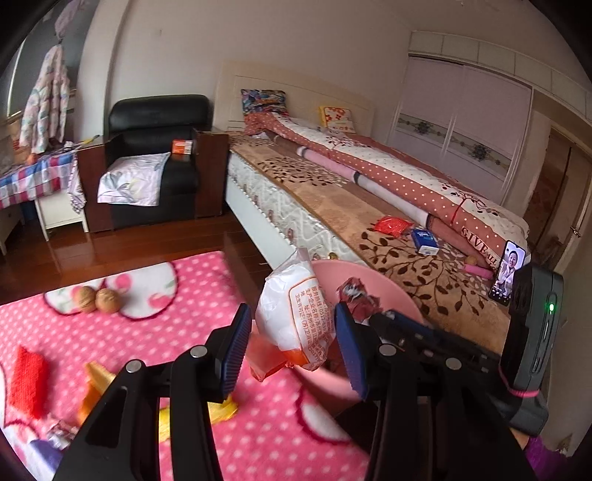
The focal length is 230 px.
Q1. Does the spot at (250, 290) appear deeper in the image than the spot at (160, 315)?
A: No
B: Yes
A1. B

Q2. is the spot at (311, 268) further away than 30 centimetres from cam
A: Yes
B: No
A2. B

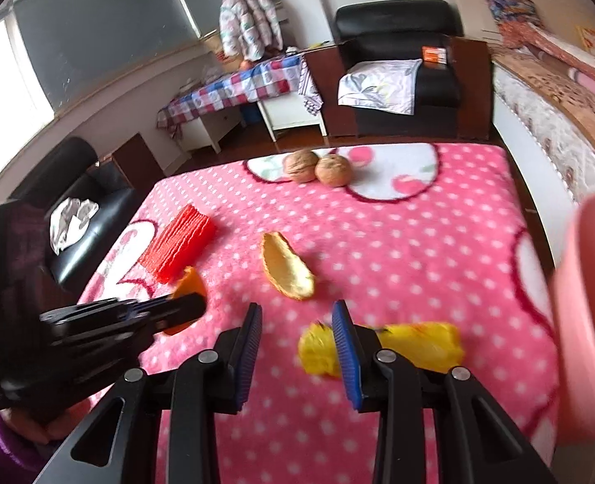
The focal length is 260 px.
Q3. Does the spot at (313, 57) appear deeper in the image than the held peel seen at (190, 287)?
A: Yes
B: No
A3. A

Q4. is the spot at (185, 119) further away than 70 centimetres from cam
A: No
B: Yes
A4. B

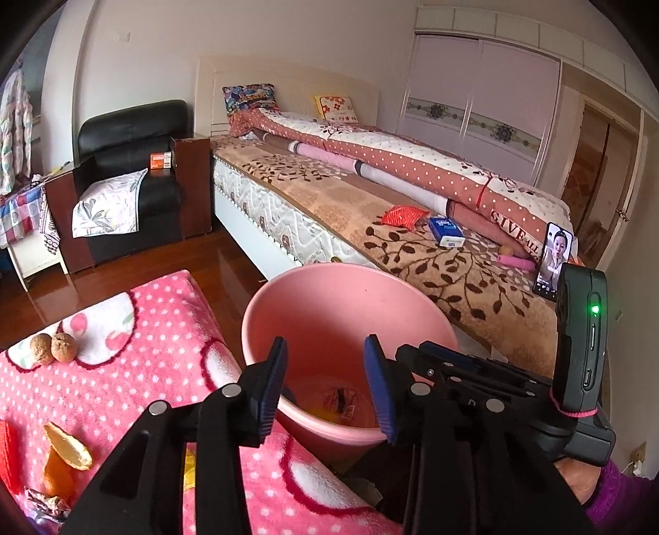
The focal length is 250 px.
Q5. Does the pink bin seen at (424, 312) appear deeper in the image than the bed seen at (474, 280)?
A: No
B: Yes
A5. A

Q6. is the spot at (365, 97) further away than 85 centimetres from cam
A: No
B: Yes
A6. B

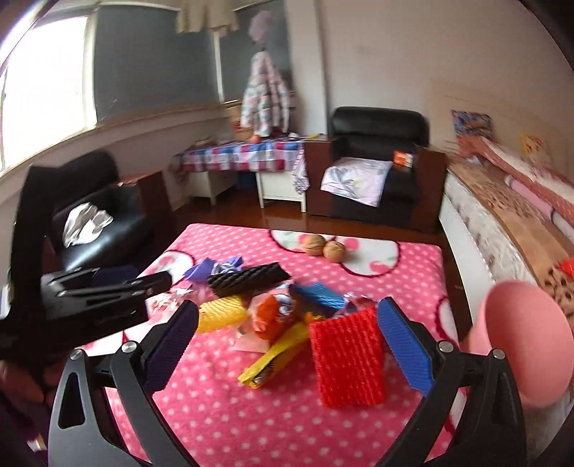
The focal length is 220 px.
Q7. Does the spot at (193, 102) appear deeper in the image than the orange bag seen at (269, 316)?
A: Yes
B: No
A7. A

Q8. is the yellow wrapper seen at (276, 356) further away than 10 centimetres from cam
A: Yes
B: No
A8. A

